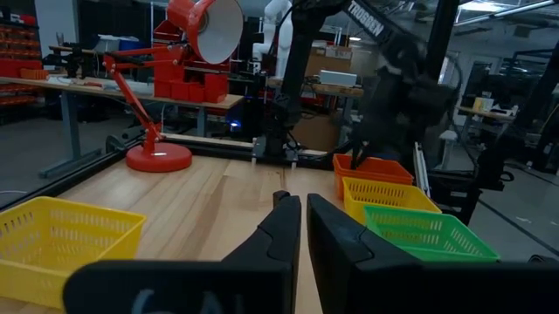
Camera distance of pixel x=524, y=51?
About 3.841 m from the camera.

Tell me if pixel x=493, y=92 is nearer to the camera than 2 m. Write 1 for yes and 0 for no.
0

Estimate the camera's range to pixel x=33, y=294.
Looks like 0.277 m.

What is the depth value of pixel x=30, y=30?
The depth is 3.393 m.

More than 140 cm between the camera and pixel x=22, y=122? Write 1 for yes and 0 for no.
1

